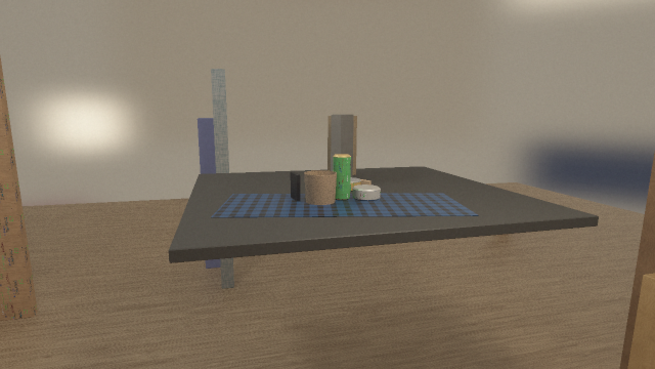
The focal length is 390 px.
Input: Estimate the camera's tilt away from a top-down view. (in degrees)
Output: 79 degrees.
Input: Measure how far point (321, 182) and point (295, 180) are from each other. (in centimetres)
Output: 10 centimetres.
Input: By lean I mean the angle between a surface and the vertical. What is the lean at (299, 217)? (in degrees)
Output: 89 degrees.
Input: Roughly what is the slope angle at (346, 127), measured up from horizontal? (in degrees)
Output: 90 degrees.
